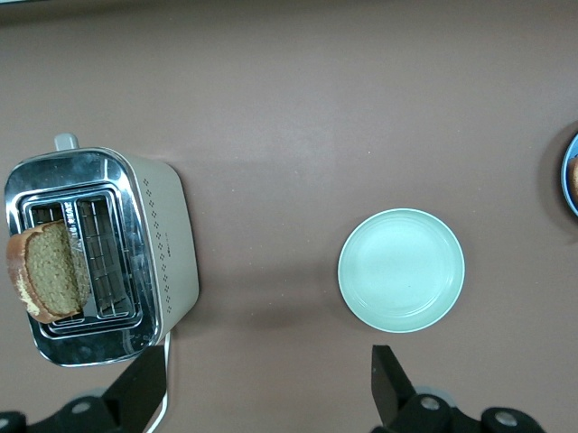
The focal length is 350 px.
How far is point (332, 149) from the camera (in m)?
0.557
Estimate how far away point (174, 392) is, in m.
0.590
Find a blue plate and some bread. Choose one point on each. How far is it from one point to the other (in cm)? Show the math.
Blue plate: pixel (402, 266), depth ≈ 56.4 cm
Bread: pixel (42, 272), depth ≈ 36.0 cm
Offset in the image plane ≈ 43.7 cm
Depth offset = 56.4 − 36.0 = 20.4 cm
Straight-line distance = √(offset in the image plane² + depth offset²) = √(43.7² + 20.4²) = 48.2 cm
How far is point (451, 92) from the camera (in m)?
0.548
